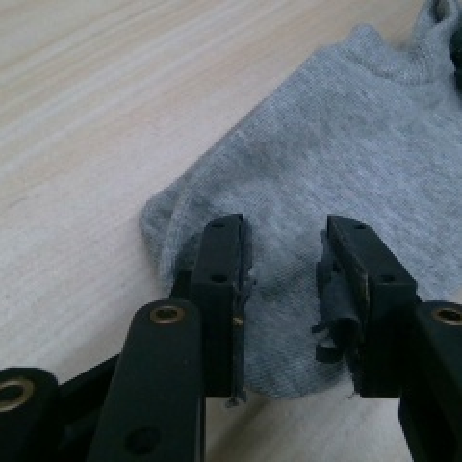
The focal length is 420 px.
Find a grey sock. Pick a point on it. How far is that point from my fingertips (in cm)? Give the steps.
Where the fingertips would meet: at (286, 259), depth: about 11.4 cm
Grey sock: at (364, 145), depth: about 13.3 cm
Forward = object depth - fingertip depth = 13.3 - 11.4 = 1.9 cm
Right of the fingertips: about 2.7 cm
Down from the fingertips: about -3.5 cm
Distance = sqrt(forward^2 + right^2 + down^2) = sqrt(1.9^2 + 2.7^2 + (-3.5)^2) = 4.8 cm
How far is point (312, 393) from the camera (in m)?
0.100
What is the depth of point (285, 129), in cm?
12.3
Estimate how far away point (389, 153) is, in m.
0.134
